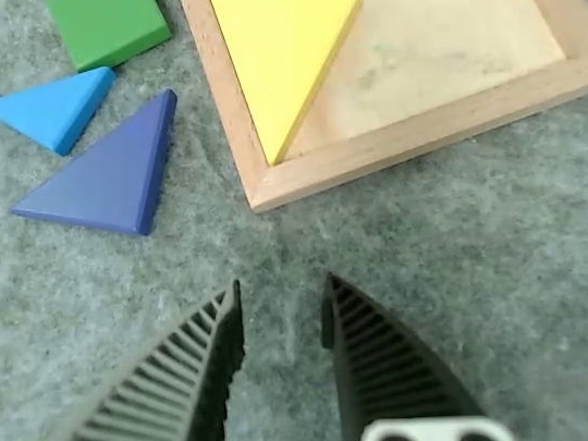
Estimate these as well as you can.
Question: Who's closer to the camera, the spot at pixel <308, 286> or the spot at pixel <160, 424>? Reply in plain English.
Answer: Between the spot at pixel <308, 286> and the spot at pixel <160, 424>, the one more in the foreground is the spot at pixel <160, 424>.

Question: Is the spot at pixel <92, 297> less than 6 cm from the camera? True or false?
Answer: false

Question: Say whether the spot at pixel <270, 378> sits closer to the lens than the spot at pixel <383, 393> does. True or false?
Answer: false

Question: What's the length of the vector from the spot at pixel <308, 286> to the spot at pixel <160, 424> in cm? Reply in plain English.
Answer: The estimated distance from the spot at pixel <160, 424> to the spot at pixel <308, 286> is 6.8 cm.

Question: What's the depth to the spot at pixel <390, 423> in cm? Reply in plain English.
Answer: The camera sees the spot at pixel <390, 423> at a depth of 7.8 cm.

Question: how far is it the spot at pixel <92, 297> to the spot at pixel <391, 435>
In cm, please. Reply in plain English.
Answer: Measured in 3D, the distance from the spot at pixel <92, 297> to the spot at pixel <391, 435> is 10.9 cm.

